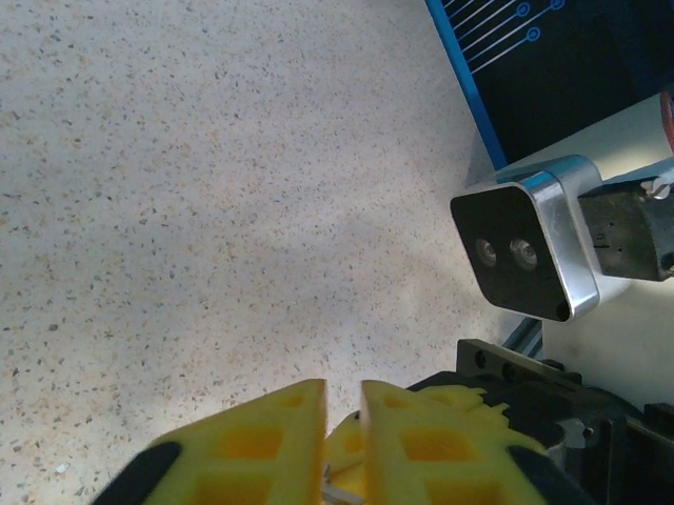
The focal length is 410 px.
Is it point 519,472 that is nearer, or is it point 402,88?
point 519,472

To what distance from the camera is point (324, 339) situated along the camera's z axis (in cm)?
29.7

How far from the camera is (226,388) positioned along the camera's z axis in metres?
0.240

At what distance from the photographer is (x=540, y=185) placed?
102mm

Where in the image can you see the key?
(341, 493)

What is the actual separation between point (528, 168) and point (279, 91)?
0.260m

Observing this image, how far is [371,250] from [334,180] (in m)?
0.068

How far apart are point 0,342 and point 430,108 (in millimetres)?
462

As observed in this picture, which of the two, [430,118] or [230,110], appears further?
[430,118]

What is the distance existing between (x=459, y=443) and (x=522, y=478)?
0.53 inches

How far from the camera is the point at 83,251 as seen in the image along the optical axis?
20.9 centimetres

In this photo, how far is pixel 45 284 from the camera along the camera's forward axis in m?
0.195

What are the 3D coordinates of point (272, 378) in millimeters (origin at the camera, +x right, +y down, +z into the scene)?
(-41, 80, 261)

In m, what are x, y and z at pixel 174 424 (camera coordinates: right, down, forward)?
(-0.086, 0.092, 0.216)

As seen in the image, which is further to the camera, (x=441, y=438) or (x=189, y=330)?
(x=189, y=330)

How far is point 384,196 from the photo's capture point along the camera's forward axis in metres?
0.389

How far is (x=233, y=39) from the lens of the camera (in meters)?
0.316

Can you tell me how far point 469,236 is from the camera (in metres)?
0.135
